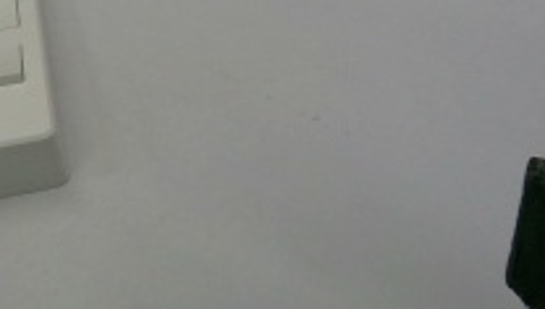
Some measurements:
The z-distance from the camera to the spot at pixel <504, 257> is 19.2 centimeters.
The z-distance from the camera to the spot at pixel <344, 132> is 23.5 centimeters.
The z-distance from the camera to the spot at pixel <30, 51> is 22.3 centimeters.
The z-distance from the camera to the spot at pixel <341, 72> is 26.7 centimeters.
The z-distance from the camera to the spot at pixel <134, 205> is 19.7 centimeters.
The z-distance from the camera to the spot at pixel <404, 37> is 29.2 centimeters.
